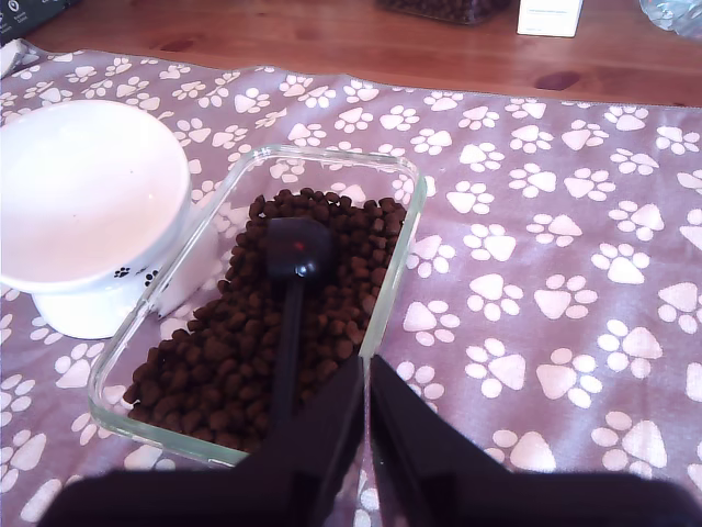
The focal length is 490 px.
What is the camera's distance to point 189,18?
60.7cm

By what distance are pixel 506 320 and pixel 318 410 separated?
0.21m

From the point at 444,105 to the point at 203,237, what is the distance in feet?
0.82

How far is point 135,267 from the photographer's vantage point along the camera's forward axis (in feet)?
0.92

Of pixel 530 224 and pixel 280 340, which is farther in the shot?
pixel 530 224

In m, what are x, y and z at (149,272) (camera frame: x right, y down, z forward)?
(-0.123, 0.004, 0.293)

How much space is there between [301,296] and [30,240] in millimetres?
178

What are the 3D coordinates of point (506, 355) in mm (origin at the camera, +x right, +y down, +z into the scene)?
(80, 48, 270)

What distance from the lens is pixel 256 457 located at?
0.265 ft

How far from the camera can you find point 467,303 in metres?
0.29

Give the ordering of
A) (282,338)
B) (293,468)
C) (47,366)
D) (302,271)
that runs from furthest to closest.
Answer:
(47,366), (302,271), (282,338), (293,468)

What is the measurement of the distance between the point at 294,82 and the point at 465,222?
0.24 metres

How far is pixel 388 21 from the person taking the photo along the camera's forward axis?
540 mm

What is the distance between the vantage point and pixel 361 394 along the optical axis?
4.37 inches

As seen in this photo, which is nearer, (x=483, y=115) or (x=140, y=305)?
(x=140, y=305)

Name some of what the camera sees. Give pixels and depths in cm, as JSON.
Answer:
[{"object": "cat food", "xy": [231, 349], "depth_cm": 23.3}, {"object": "spoon", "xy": [294, 288], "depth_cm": 25.1}]

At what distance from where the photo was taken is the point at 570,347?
26.7 cm

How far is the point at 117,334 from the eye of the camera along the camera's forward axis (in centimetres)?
23.0
